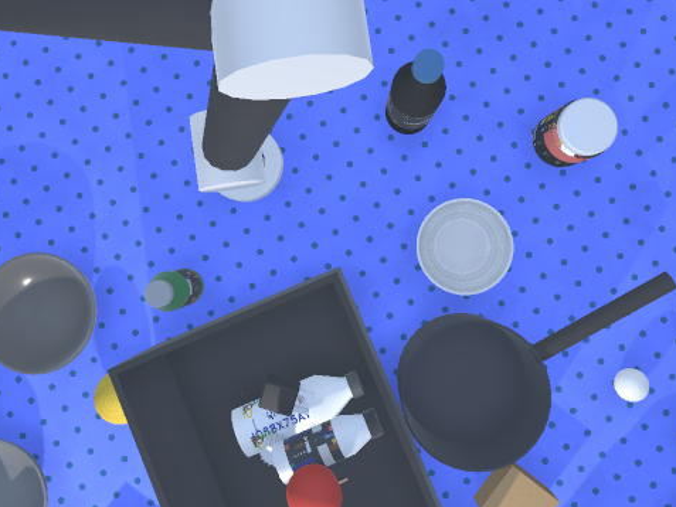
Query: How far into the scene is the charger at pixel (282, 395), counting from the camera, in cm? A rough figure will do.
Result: 77 centimeters
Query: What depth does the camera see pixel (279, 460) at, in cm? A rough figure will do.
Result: 73 centimeters
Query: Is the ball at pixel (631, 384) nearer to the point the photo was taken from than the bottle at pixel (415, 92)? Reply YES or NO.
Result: NO
